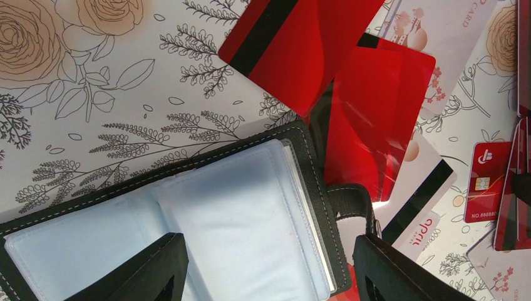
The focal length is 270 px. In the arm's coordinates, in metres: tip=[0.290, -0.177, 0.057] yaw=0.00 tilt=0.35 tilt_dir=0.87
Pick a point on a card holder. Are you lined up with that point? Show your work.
Card holder: pixel (227, 197)
Where the gripper would land: (253, 208)
Offset right in the image ≈ -0.012 m
Offset up in the image ≈ 0.006 m
Image right, in the arm's axes = (cos(yaw), sin(yaw)) = (cos(0.00), sin(0.00)) = (1.000, 0.000)
Image up, in the arm's axes = (-sin(yaw), cos(yaw)) = (0.000, 1.000)
Move = offset right × image right + offset up × image up = -0.012 × (1.000, 0.000) + 0.006 × (0.000, 1.000) = (-0.012, 0.006) m
Goal = tip + move = (0.290, -0.177) + (-0.012, 0.006) = (0.278, -0.171) m
Length of the move = √((-0.012)² + 0.006²) = 0.013 m
Lined up (within 0.02 m)? 0.013 < 0.02, so yes
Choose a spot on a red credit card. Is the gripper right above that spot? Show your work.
Red credit card: pixel (491, 152)
Where the gripper would land: (253, 208)
Offset right in the image ≈ 0.157 m
Offset up in the image ≈ 0.018 m
Image right, in the arm's axes = (cos(yaw), sin(yaw)) = (cos(0.00), sin(0.00)) = (1.000, 0.000)
Image up, in the arm's axes = (-sin(yaw), cos(yaw)) = (0.000, 1.000)
Move = offset right × image right + offset up × image up = 0.157 × (1.000, 0.000) + 0.018 × (0.000, 1.000) = (0.157, 0.018) m
Goal = tip + move = (0.290, -0.177) + (0.157, 0.018) = (0.447, -0.159) m
Length of the move = √(0.157² + 0.018²) = 0.158 m
Lined up (within 0.02 m)? 0.158 ≥ 0.02, so no
